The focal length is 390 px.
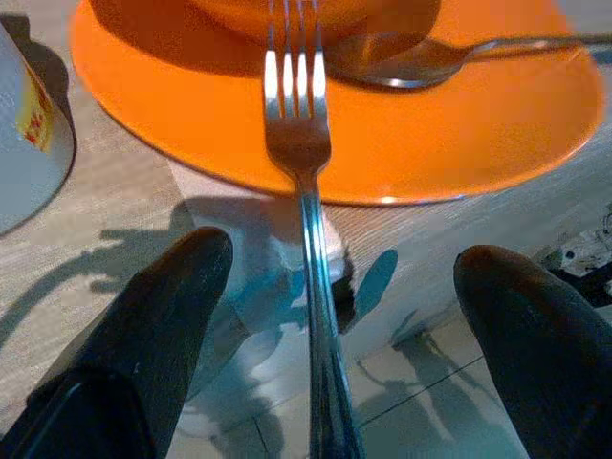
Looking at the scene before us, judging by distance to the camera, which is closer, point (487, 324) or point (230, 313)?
point (487, 324)

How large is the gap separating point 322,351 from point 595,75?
0.583 feet

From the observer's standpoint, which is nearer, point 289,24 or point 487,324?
point 487,324

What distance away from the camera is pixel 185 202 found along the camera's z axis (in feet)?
0.504

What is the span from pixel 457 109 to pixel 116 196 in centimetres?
14.8

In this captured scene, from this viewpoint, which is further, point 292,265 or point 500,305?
point 292,265

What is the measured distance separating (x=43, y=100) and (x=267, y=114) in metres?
0.079

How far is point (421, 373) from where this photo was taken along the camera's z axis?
0.836m

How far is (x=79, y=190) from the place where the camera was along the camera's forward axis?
0.504ft

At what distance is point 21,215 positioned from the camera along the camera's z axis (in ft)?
0.454

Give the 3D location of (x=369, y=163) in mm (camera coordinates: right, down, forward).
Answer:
(24, -26, 154)

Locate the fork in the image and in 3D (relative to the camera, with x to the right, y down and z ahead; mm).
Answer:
[303, 143], at (-2, -33, 152)

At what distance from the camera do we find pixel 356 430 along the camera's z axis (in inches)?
2.90

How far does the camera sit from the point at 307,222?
0.421 ft

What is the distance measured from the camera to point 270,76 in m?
0.154

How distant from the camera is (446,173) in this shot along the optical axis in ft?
0.492

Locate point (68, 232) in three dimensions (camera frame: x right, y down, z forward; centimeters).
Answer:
(-9.1, 0.1, 14.7)

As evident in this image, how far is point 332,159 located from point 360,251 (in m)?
0.037
